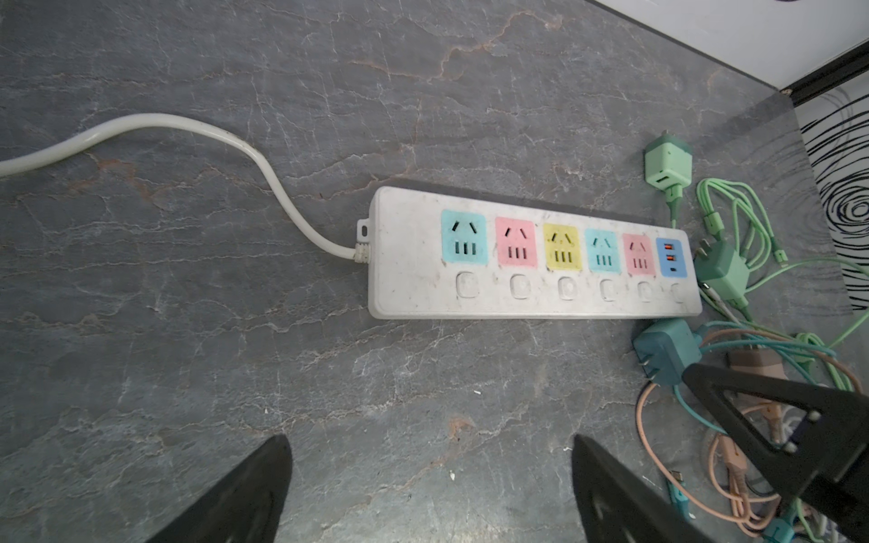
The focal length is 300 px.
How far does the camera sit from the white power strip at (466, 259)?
About 20.4 cm
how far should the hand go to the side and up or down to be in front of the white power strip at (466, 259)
Right by 2.3 cm / up by 0.4 cm
